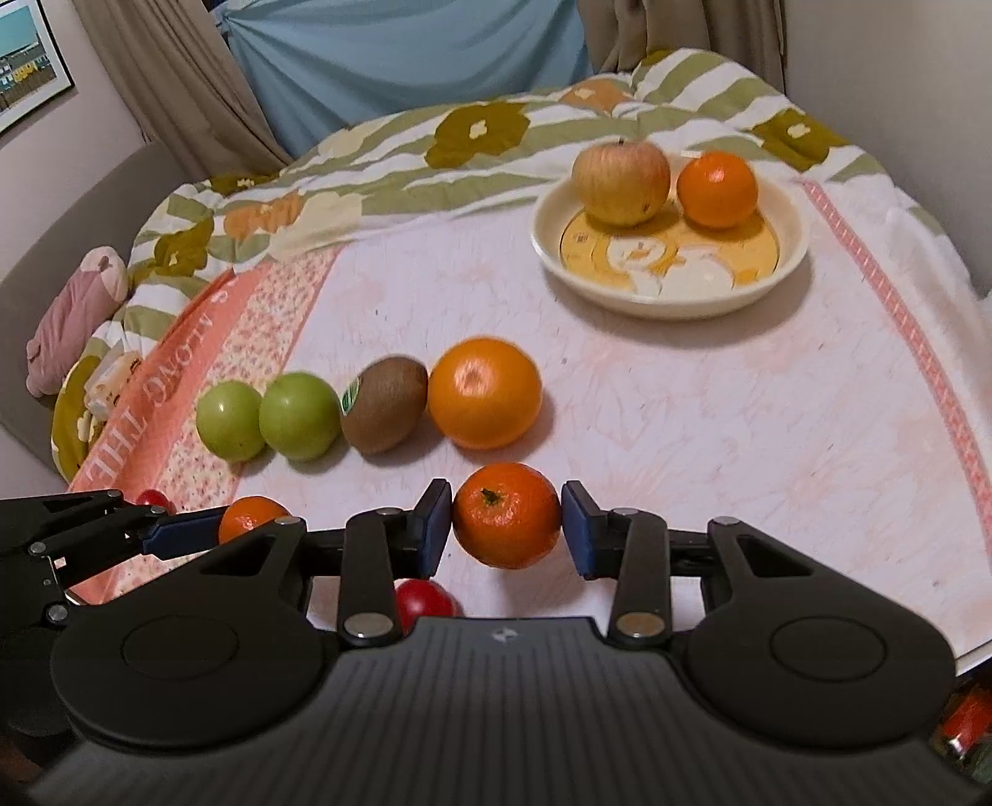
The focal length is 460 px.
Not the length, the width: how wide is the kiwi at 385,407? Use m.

Roughly 0.043m.

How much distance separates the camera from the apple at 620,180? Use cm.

Roughly 28.7cm.

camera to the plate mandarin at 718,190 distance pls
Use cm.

Roughly 27.4cm.

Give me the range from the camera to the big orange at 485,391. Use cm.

Roughly 21.9cm.

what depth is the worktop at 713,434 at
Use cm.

Roughly 21.4cm.

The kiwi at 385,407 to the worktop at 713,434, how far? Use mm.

Roughly 168mm.

